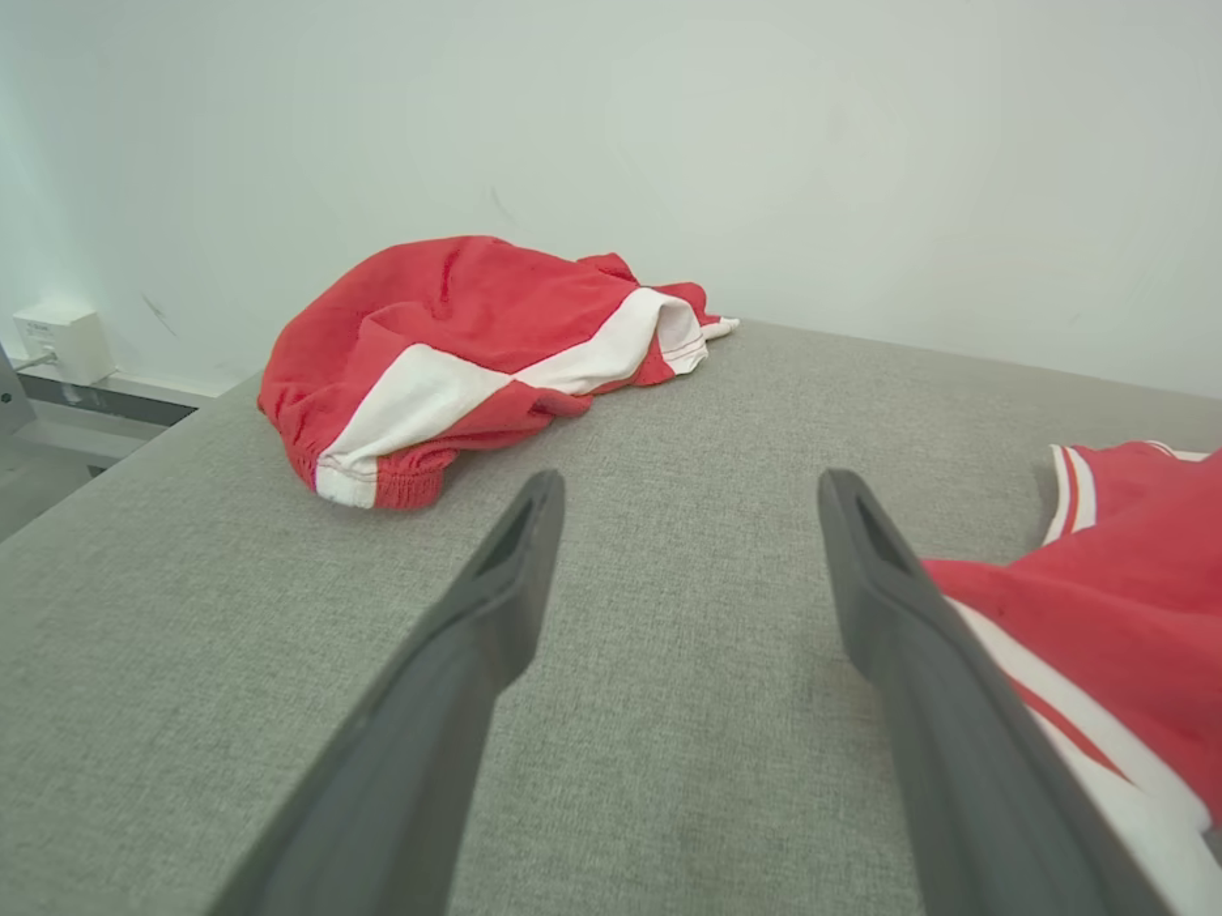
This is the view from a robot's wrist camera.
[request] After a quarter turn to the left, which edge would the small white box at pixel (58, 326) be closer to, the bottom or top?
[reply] bottom
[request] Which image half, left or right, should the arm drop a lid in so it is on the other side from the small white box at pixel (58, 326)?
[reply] right
